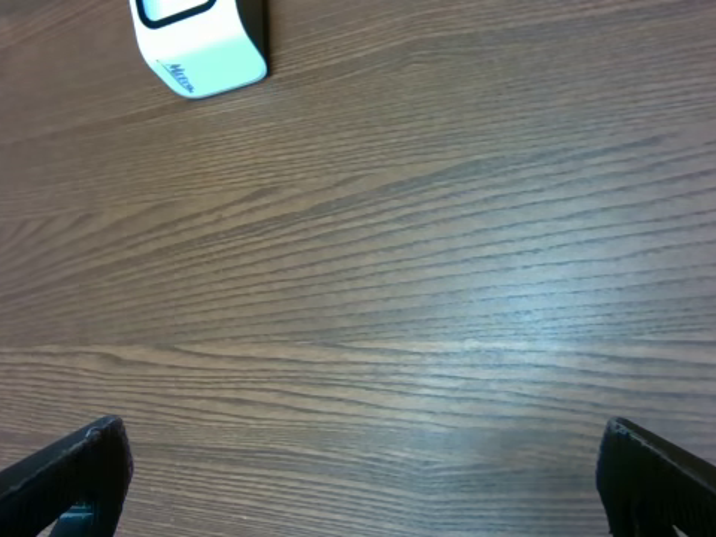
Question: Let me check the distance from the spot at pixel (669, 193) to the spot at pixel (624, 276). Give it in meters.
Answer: I get 0.056m.

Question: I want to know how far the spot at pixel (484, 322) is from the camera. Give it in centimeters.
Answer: The depth is 30.1cm.

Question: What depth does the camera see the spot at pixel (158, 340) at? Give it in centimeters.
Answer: 38.2cm.

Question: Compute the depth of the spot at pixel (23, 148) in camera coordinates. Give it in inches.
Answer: 19.2in, roughly.

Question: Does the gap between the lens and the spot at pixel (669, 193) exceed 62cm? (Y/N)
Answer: N.

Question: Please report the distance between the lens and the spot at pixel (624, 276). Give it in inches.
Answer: It's about 11.0in away.

